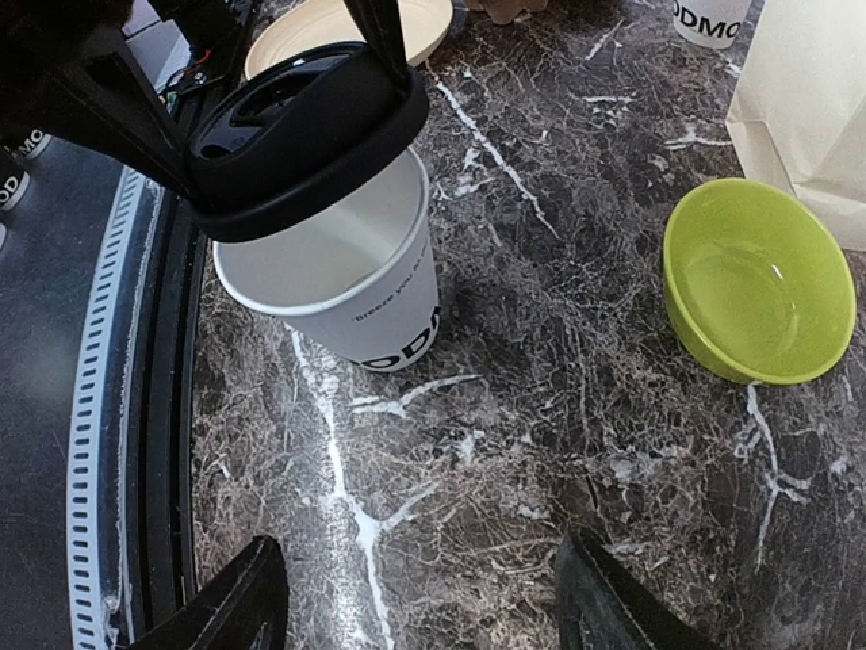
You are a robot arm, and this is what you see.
What 3D move in camera directions (left/right, up/down, forward/back) takes the bag near (794, 121) to the position of the lime green bowl near (759, 285)? Measure in centimetres. Positive means left and up and forward. (1.2, -8.9, 3.6)
With the cup as the destination, does the bag near (794, 121) travel closer to the camera or farther from the camera? farther
are my fingertips left of the cup? Yes
If someone slid the cup over to the lime green bowl near (759, 285), would it travel up or down in the frame? down
